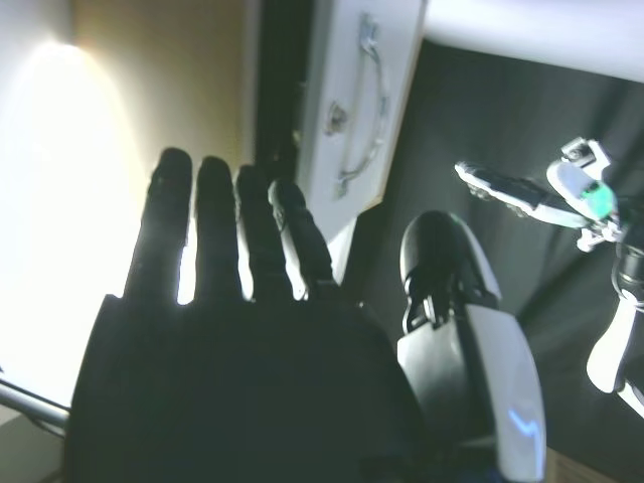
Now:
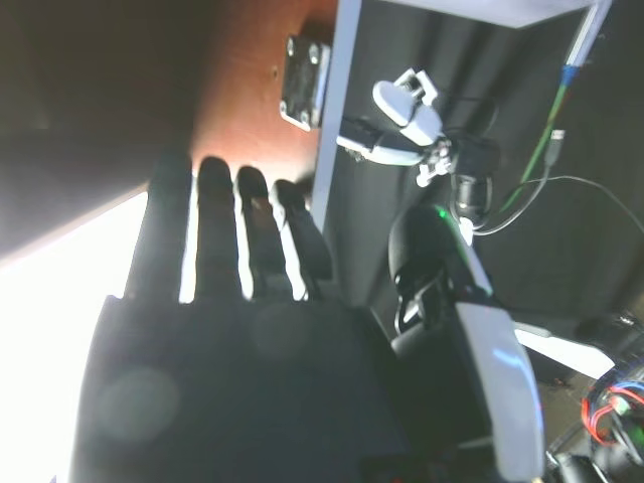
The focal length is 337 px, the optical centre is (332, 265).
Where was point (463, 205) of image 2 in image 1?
[628, 278]
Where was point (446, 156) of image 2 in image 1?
[615, 223]
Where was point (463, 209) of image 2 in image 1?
[627, 282]
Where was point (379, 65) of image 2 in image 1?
[549, 129]
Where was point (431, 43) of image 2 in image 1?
[611, 112]
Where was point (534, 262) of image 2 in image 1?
out of view
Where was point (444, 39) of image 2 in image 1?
[627, 109]
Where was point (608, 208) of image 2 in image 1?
out of view
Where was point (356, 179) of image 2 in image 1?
[501, 233]
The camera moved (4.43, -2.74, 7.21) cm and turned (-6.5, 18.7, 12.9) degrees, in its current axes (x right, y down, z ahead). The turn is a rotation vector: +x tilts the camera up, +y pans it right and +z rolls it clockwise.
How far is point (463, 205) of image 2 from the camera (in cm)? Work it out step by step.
Same point in image 1: (628, 278)
Lens distortion: too large to triangulate
Estimated depth ≈ 56.1 cm
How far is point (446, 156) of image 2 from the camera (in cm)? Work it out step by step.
Same point in image 1: (615, 223)
Lens distortion: too large to triangulate
Estimated depth ≈ 48.7 cm
